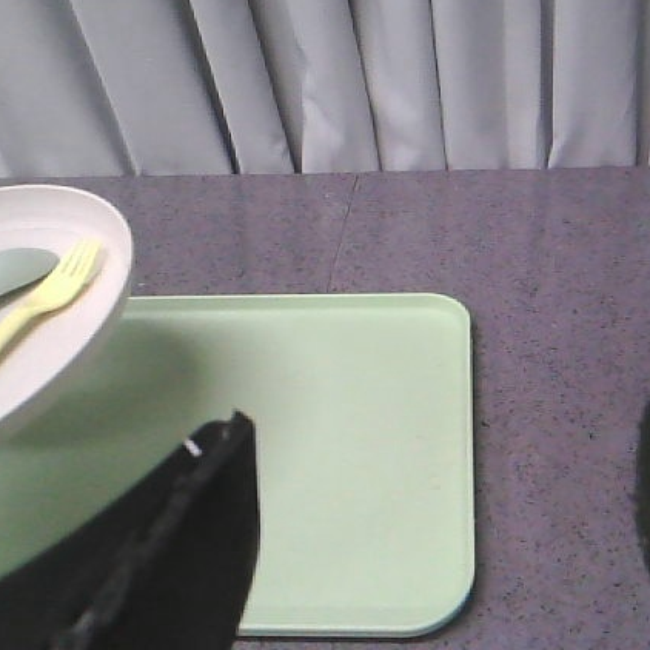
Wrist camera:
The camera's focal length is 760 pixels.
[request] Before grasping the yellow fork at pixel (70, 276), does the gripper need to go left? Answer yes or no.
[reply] yes
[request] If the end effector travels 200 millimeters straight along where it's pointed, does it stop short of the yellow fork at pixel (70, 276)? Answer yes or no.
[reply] yes
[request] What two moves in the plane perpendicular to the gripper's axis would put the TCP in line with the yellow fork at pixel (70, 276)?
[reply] 207 millimeters to the left / 90 millimeters down
